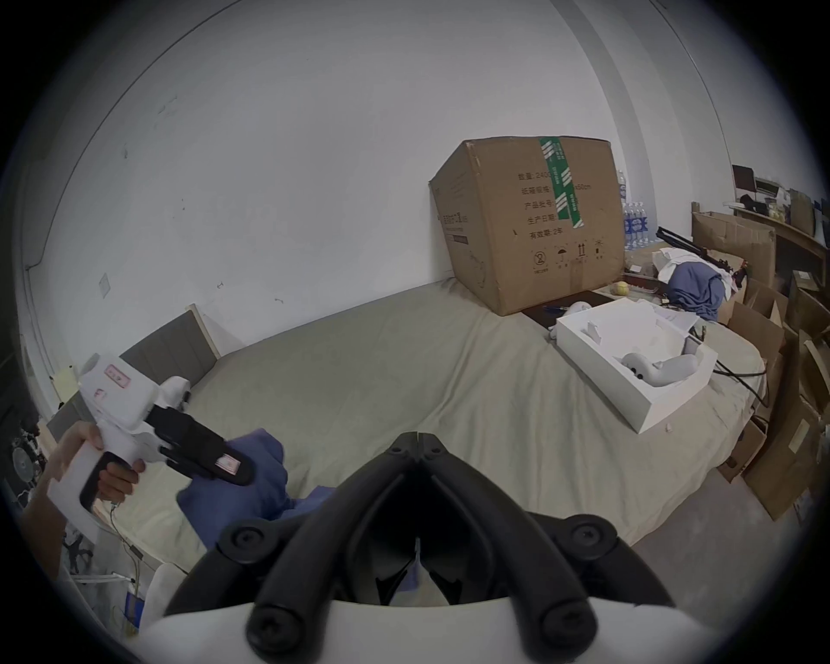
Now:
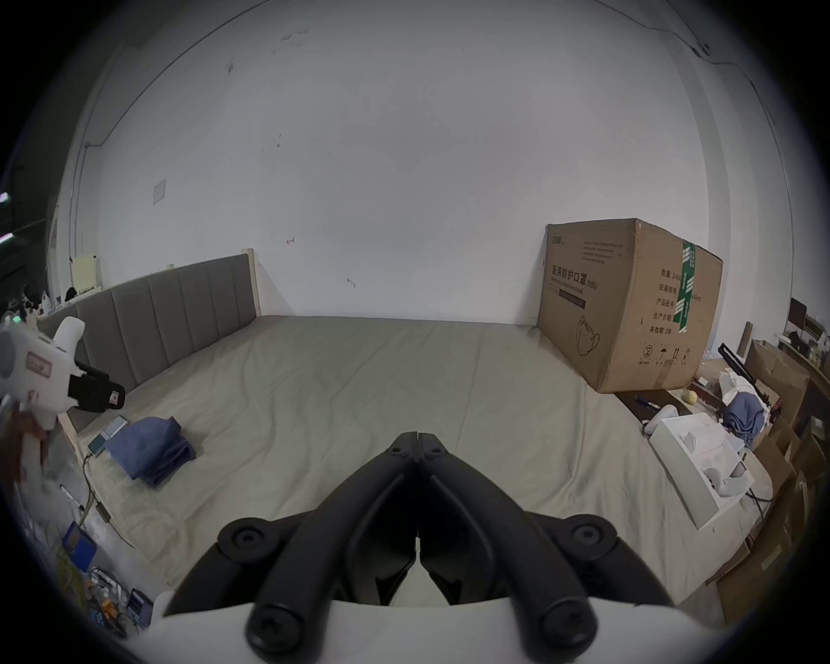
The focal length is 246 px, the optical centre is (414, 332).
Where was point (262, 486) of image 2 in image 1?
hidden
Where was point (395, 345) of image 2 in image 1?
[318, 339]
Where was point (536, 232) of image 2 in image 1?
[422, 192]
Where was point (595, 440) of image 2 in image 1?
[482, 361]
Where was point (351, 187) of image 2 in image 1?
[250, 220]
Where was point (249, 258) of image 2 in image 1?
[194, 312]
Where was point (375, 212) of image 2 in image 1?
[276, 233]
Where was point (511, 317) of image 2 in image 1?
[427, 278]
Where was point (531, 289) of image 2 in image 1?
[436, 245]
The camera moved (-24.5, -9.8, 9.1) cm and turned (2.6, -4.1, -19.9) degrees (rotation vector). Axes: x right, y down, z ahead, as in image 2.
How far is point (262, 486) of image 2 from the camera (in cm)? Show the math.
In image 1: hidden, so can't triangulate
Depth by eye ≈ 30.9 cm
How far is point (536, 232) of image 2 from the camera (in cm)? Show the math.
In image 1: (422, 192)
Lens distortion: too large to triangulate
Depth by eye ≈ 100.8 cm
